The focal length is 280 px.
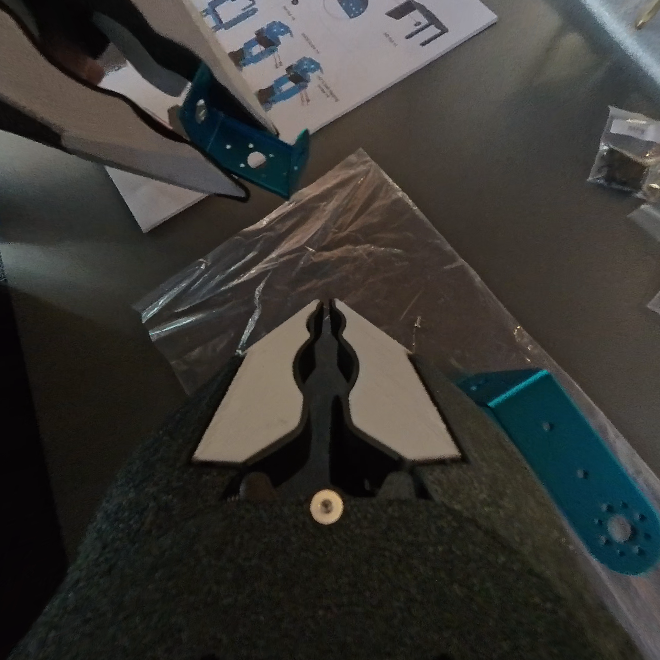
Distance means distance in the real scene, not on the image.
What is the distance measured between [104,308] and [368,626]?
20.1 centimetres

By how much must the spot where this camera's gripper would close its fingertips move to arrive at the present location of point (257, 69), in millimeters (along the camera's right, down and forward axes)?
(-50, -169, 44)

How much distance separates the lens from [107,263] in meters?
0.174

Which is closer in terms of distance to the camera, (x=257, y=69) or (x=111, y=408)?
(x=111, y=408)

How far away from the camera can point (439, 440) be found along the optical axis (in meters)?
0.068

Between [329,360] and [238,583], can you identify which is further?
[329,360]

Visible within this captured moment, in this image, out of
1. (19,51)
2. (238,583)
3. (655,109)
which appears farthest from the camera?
(655,109)

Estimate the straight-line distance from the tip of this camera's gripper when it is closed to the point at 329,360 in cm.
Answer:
3.3

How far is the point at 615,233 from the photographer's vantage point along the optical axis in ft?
0.542

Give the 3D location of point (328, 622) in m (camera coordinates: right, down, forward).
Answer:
(0.000, 0.041, 0.039)

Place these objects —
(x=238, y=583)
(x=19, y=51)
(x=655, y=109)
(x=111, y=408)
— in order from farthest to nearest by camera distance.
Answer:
1. (x=655, y=109)
2. (x=111, y=408)
3. (x=19, y=51)
4. (x=238, y=583)

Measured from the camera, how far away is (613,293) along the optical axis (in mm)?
159

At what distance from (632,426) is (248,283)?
22.4 centimetres

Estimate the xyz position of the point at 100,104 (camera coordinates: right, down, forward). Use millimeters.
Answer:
(-81, -79, 97)

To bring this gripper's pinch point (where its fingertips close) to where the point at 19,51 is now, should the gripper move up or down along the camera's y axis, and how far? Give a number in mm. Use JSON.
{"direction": "up", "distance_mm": 73}

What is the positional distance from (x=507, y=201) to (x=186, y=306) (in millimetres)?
208

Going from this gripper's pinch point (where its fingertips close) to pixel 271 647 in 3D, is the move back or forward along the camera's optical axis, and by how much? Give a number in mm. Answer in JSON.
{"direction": "back", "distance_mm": 115}

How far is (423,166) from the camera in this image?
0.178 meters

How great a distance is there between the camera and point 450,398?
7.9 centimetres

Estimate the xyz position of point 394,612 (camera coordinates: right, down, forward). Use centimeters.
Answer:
(0.9, 4.1, 4.0)

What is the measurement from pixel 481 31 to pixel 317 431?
0.293m

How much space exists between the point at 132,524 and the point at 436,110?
0.827 feet

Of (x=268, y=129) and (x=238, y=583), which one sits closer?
(x=238, y=583)

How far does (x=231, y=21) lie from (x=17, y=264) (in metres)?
0.226

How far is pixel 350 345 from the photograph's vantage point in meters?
0.100

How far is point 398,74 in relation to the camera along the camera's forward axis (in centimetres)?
19.2

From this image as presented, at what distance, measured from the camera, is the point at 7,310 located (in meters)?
0.169
